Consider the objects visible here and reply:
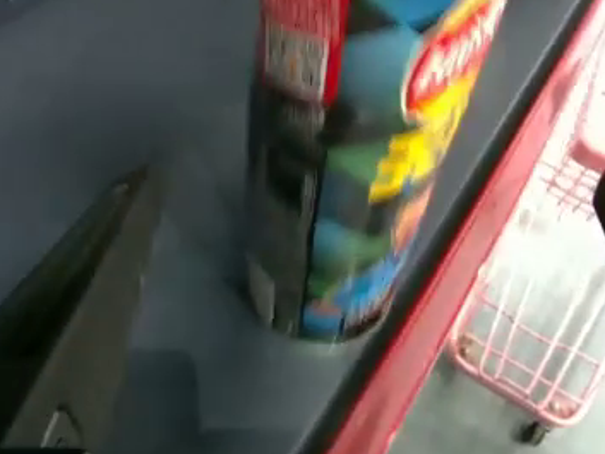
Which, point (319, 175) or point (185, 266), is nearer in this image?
point (319, 175)

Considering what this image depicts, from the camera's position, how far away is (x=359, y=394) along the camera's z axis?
0.238 meters

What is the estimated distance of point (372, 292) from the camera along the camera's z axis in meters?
0.208

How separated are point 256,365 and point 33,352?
0.161 meters

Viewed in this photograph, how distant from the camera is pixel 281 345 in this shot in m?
0.244

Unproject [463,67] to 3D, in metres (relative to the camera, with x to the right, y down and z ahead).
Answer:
(0.037, -0.036, 0.125)

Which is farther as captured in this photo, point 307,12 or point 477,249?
point 477,249

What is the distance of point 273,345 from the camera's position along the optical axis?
24.4 centimetres

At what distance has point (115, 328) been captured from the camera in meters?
0.104

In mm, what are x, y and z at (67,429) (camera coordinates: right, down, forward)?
(-35, 30, 86)

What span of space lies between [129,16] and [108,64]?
48 millimetres

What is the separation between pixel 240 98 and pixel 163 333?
0.145m

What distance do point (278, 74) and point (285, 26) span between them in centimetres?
1.5

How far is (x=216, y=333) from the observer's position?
246mm

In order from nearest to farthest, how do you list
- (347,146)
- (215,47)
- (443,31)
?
1. (443,31)
2. (347,146)
3. (215,47)

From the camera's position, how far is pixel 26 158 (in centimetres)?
29.0

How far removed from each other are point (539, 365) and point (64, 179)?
114.9 centimetres

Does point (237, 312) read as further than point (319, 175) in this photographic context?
Yes

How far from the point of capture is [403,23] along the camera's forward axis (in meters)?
0.108

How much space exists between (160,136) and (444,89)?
0.678 ft

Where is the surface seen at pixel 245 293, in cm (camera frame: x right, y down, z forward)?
(-2.5, 3.0, 25.7)

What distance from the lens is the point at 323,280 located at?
19.5 cm

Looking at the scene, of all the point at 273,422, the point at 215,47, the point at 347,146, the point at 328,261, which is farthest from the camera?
the point at 215,47
